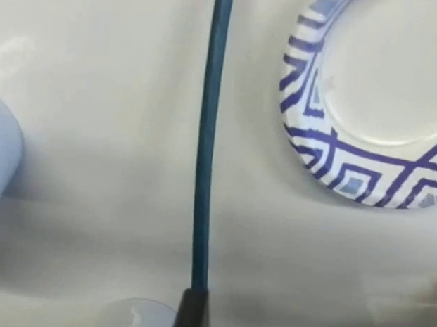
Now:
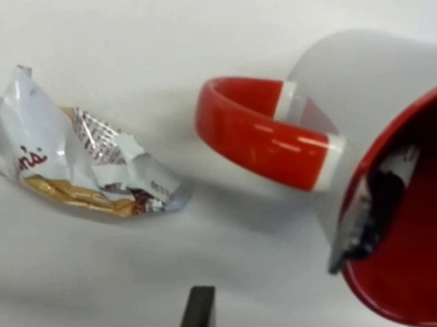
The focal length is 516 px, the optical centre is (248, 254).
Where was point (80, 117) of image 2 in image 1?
out of view
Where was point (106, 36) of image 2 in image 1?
out of view
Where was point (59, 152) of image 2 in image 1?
out of view
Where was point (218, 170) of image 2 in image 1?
out of view
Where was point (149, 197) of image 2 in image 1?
out of view
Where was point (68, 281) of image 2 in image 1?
out of view
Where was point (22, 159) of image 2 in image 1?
out of view
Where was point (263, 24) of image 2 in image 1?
out of view
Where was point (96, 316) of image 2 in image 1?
out of view
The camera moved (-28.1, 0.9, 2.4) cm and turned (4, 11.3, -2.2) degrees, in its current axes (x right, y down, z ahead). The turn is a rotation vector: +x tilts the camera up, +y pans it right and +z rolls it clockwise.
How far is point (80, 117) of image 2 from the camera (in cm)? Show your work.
Match in image 1: out of view, so can't triangulate
Estimated depth ≈ 22.3 cm
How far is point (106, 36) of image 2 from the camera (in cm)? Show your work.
Match in image 1: out of view, so can't triangulate
Estimated depth ≈ 21.4 cm
